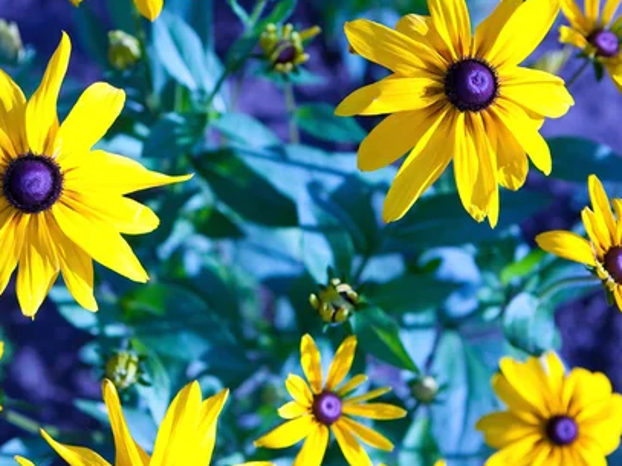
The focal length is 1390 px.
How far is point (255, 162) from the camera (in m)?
0.517
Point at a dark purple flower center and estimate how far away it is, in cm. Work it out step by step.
Pixel: (32, 184)
Edge pixels: (3, 191), (61, 174)
Size in the image = sqrt((61 - 3)^2 + (191 - 174)^2) = 60 px
Physical size: about 1.8 cm
Distance from the camera = focal length * physical size / size in the image = 1390 * 1.8 / 60 = 41.7 cm
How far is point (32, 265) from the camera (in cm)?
41.8
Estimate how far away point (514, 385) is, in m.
0.459
